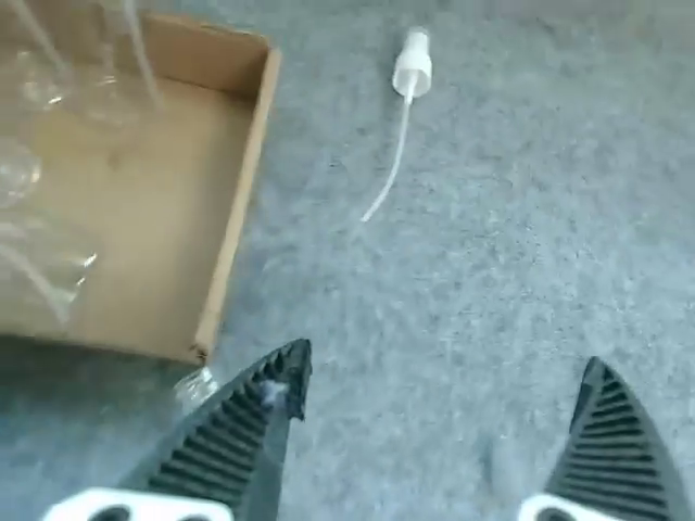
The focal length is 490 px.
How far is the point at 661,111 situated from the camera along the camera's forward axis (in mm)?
328

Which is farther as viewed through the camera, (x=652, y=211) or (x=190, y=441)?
(x=652, y=211)

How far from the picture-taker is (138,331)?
21.2cm

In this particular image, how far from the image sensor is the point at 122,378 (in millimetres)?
206

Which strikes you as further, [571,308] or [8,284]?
[571,308]

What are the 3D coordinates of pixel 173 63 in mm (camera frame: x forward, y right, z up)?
(254, -97, 102)

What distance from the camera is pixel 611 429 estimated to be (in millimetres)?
92

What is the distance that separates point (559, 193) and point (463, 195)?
0.061 m

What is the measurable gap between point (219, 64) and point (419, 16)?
0.435ft

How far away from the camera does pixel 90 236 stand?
22.0 centimetres

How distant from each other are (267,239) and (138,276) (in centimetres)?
6.0

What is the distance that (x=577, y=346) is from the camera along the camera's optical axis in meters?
0.256

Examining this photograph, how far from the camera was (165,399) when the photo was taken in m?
0.207

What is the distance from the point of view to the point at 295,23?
284 mm

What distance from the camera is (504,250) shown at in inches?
10.41

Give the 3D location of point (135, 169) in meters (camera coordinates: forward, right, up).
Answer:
(0.233, -0.107, 0.043)

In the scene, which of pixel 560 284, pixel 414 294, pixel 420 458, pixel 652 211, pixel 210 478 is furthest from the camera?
pixel 652 211

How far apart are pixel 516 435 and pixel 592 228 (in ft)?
0.417

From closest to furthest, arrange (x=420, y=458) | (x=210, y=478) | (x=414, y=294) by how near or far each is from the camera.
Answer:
(x=210, y=478)
(x=420, y=458)
(x=414, y=294)

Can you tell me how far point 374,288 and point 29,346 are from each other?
0.492 ft

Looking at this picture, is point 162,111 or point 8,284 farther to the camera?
point 162,111

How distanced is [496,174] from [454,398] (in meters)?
0.128

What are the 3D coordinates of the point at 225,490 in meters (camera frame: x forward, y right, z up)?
(0.080, -0.022, -0.038)
